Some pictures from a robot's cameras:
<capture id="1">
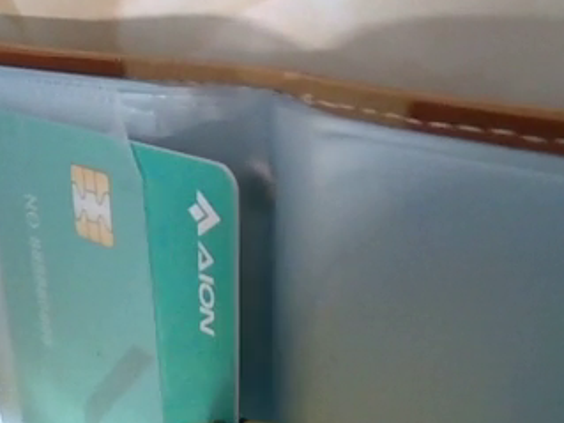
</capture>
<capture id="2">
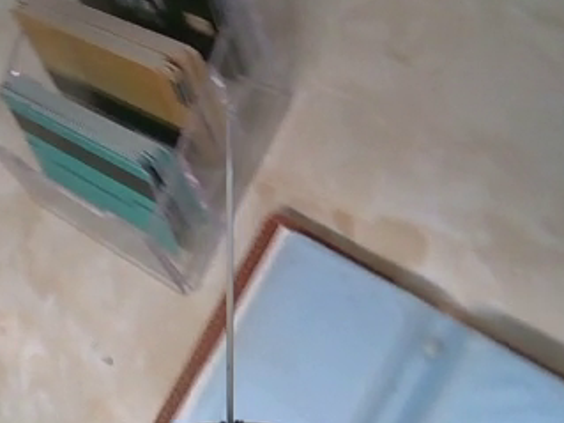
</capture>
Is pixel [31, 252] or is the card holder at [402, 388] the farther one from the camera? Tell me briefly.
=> Probably pixel [31, 252].
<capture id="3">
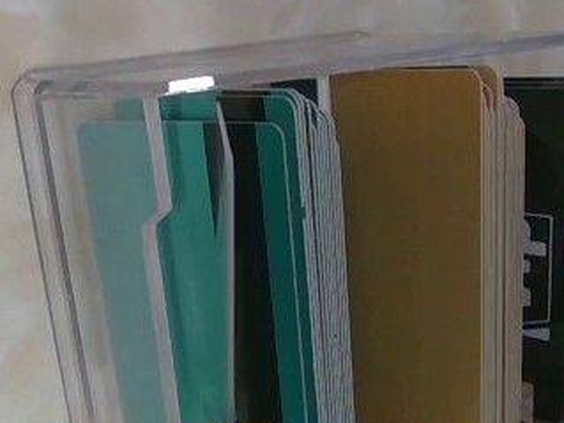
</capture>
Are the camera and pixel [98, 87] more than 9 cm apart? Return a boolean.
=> true
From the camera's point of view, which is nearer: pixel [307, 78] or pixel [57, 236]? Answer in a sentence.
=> Pixel [307, 78] is closer.
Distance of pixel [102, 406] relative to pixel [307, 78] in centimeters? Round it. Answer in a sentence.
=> I'd say 10 cm.
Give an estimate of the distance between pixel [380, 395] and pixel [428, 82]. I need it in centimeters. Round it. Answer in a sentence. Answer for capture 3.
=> I'd say 7 cm.
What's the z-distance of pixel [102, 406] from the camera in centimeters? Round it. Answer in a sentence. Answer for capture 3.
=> Pixel [102, 406] sits about 18 cm away.
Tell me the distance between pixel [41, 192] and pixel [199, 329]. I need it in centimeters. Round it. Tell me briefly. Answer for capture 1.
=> Best guess: 3 cm.
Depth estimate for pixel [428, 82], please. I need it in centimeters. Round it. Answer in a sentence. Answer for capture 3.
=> Its depth is about 13 cm.
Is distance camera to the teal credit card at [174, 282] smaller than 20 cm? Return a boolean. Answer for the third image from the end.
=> true
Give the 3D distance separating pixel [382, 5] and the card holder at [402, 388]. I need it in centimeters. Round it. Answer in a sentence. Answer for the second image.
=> It's about 15 cm.
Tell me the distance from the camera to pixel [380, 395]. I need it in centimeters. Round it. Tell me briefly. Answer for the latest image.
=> 16 cm, roughly.
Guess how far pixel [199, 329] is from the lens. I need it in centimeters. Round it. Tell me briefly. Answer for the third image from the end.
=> Roughly 9 cm.
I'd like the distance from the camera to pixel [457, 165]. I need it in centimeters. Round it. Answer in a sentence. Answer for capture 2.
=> It's roughly 26 cm from the lens.
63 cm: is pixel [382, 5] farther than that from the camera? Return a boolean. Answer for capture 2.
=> false
